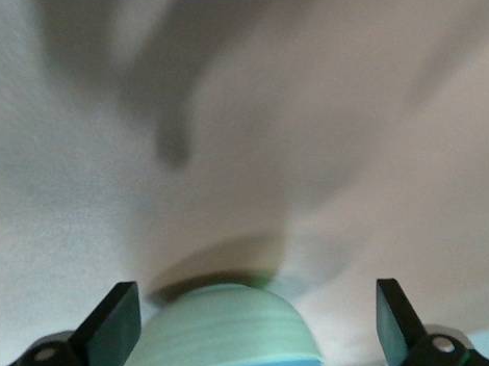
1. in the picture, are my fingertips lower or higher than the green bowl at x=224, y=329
In the picture, the fingertips appear higher than the green bowl at x=224, y=329.
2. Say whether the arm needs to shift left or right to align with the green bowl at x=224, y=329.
From what I can see, left.
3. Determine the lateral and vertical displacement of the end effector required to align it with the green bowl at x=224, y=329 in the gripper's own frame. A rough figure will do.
Move the gripper 3 centimeters left and 6 centimeters down.
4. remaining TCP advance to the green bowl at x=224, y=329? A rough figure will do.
Looks like 6 centimeters.
